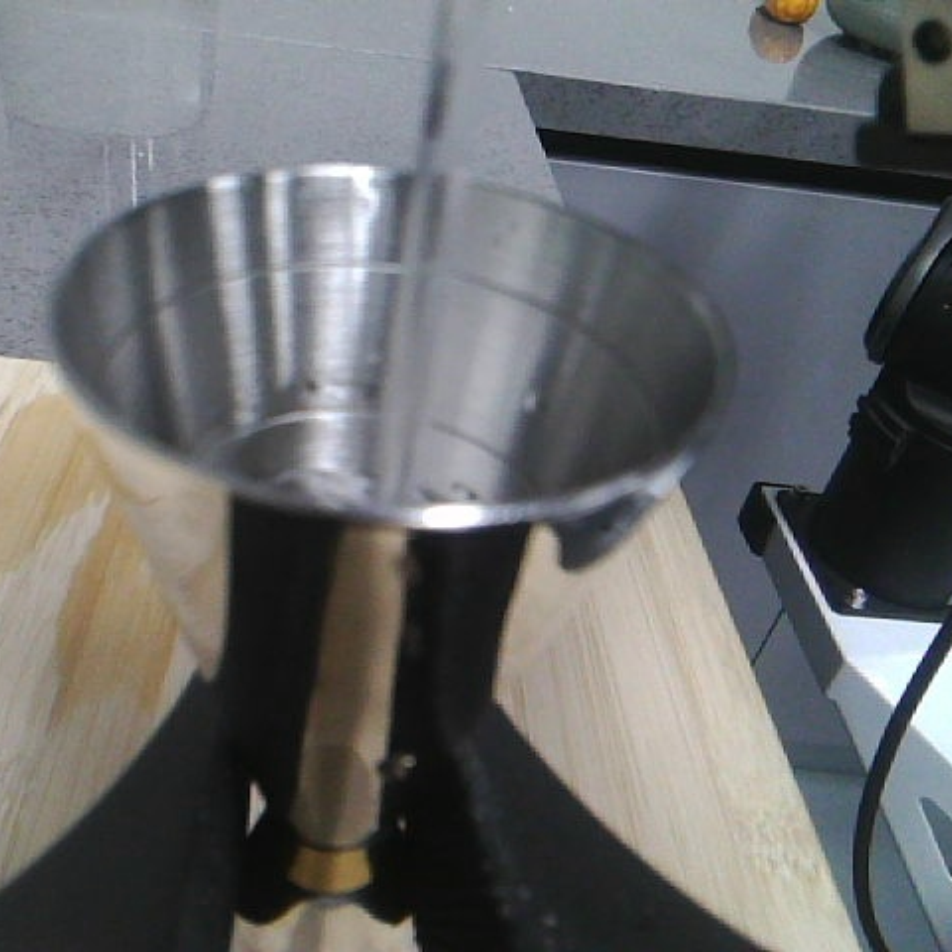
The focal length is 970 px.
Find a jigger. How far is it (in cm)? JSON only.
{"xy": [340, 465], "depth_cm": 13.0}
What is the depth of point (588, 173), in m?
0.785
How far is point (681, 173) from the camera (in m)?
0.783
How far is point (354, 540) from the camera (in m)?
0.063
